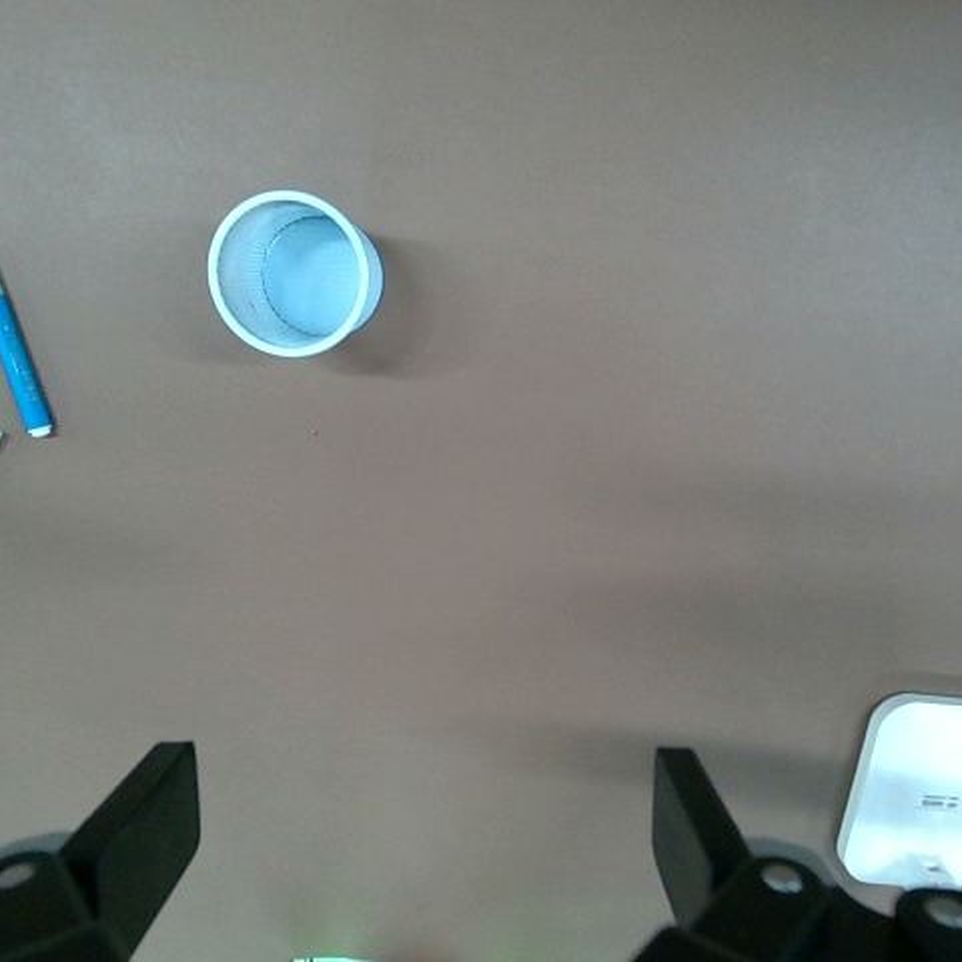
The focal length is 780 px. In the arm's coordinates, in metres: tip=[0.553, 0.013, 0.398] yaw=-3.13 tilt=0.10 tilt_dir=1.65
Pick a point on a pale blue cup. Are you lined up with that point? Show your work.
Pale blue cup: pixel (295, 271)
Where the gripper would land: (460, 445)
Error right in the picture: about -0.108 m
Error up in the picture: about 0.122 m
Picture right, in the arm's axes = (cos(yaw), sin(yaw)) = (cos(-3.13), sin(-3.13)) = (-1.000, -0.012)
Picture up, in the arm's axes = (-sin(yaw), cos(yaw)) = (0.012, -1.000)
Move = error right * picture right + error up * picture up = -0.108 * (-1.000, -0.012) + 0.122 * (0.012, -1.000) = (0.109, -0.121) m
Target = tip + move = (0.553, 0.013) + (0.109, -0.121) = (0.662, -0.108) m
Distance to move = sqrt(0.109^2 + (-0.121)^2) = 0.163 m
Lined up (within 0.02 m)? 0.163 >= 0.02, so no
